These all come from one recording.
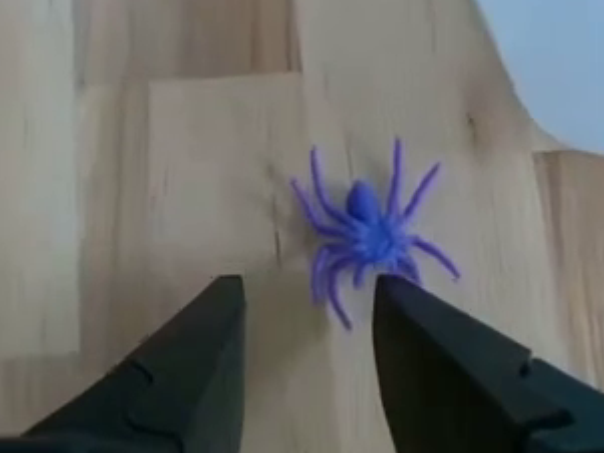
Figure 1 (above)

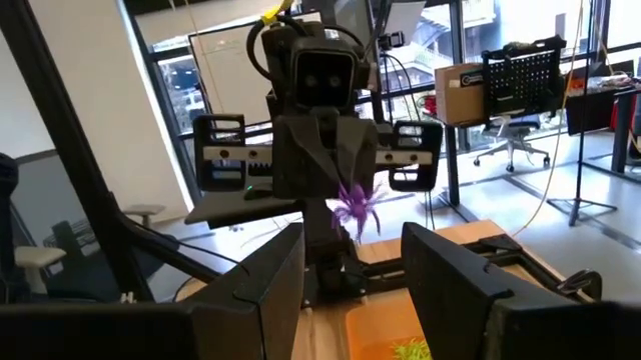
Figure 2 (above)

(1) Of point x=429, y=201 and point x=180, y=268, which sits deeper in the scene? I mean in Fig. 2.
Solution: point x=429, y=201
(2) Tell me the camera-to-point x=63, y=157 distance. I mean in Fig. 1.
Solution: around 0.116 metres
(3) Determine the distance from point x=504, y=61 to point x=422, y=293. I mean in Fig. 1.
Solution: around 0.058 metres
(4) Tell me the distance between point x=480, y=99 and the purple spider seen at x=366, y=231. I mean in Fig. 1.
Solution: around 0.036 metres
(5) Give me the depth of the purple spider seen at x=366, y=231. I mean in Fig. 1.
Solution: around 0.121 metres
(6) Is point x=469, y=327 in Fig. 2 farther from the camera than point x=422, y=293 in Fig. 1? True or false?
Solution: false
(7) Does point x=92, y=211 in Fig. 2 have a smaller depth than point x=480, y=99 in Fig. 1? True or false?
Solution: false
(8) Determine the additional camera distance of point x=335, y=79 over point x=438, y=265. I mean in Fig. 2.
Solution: around 0.175 metres
